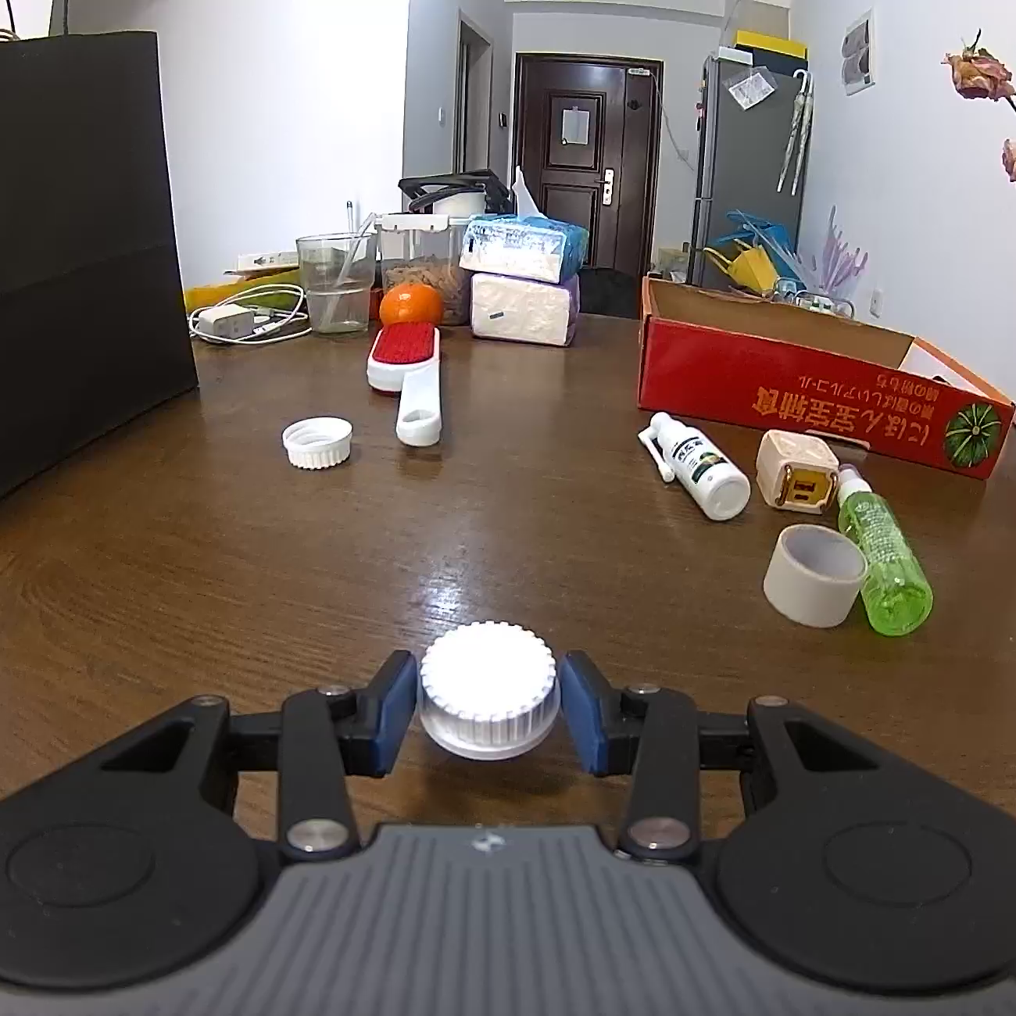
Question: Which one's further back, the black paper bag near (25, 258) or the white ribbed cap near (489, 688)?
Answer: The black paper bag

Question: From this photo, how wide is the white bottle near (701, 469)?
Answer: Roughly 30 mm

